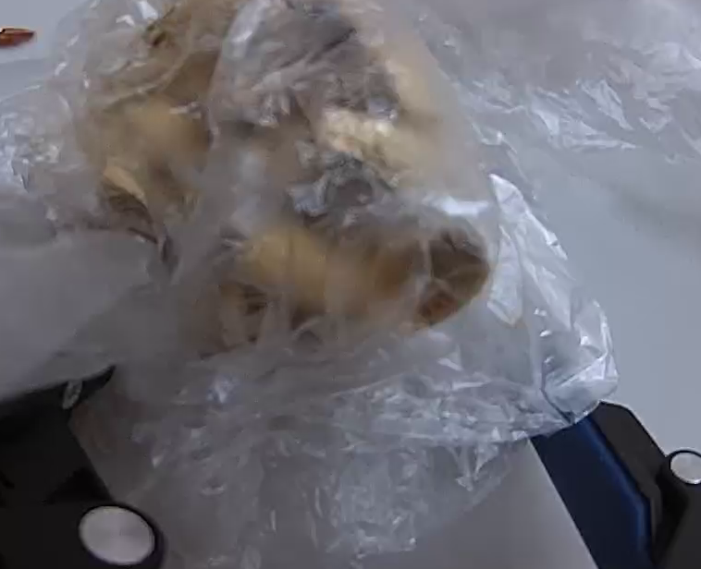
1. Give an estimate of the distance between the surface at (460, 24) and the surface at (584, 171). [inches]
1.7 inches.
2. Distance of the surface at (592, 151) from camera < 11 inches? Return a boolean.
True
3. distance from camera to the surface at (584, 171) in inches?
4.7 inches.
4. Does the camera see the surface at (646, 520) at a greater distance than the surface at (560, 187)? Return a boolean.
False
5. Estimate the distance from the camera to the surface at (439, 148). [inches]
2.7 inches.
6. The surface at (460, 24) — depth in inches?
4.6 inches.
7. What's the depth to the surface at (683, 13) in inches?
4.7 inches.
